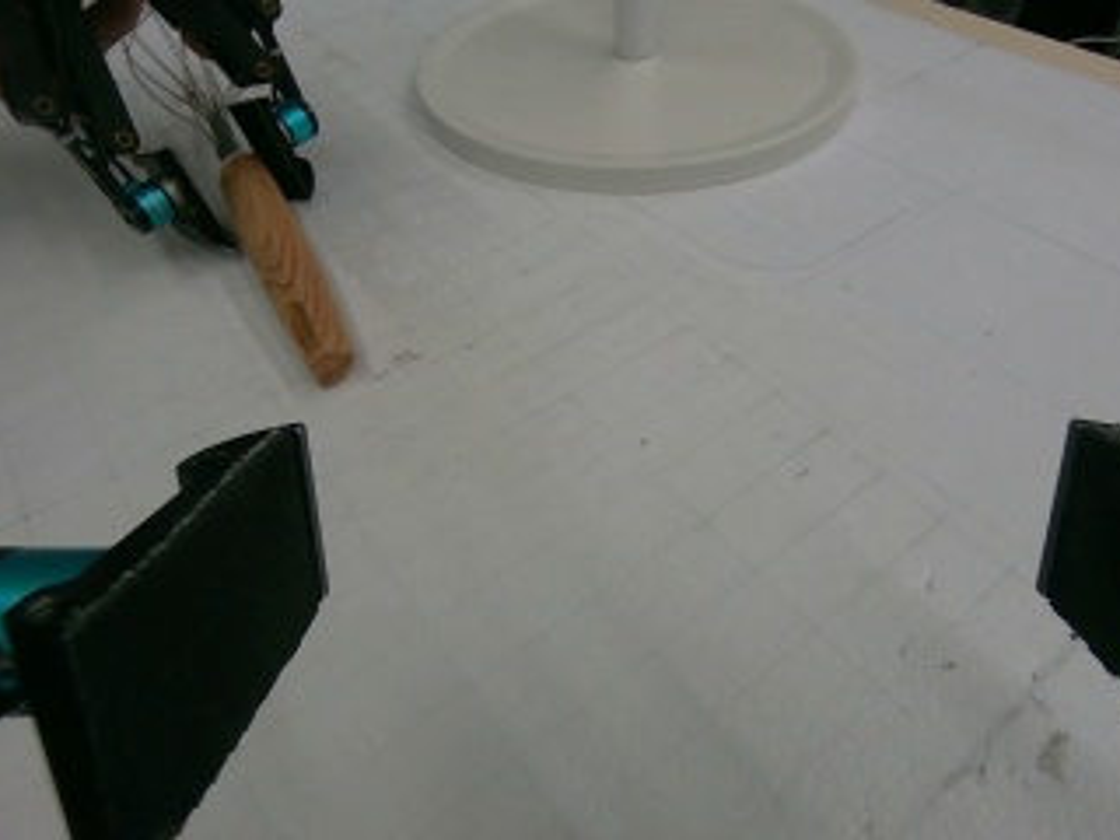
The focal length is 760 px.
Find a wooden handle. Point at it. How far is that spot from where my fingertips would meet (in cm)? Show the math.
Where the fingertips would meet: pixel (657, 463), depth ≈ 11.2 cm
Wooden handle: pixel (271, 236), depth ≈ 26.0 cm
Forward = object depth − fingertip depth = 26.0 − 11.2 = 14.8 cm
Right of the fingertips ≈ -12.1 cm
Down from the fingertips ≈ -6.9 cm
Straight-line distance = √(forward² + right² + down²) = √(14.8² + (-12.1)² + (-6.9)²) = 20.3 cm
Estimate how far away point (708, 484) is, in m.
0.205
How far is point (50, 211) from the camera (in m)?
0.313
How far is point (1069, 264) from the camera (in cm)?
26.1
